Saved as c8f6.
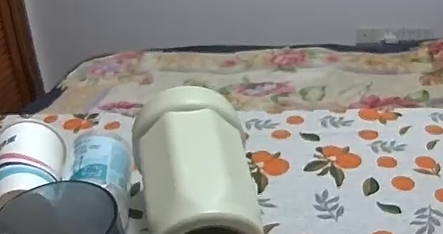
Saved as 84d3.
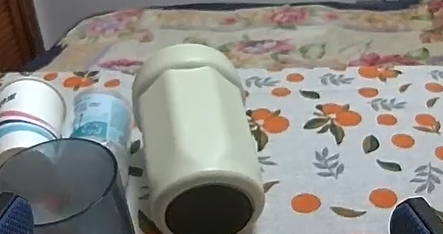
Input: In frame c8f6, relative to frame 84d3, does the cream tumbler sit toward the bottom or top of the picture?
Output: Bottom
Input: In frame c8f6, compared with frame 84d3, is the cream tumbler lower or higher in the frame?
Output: Lower
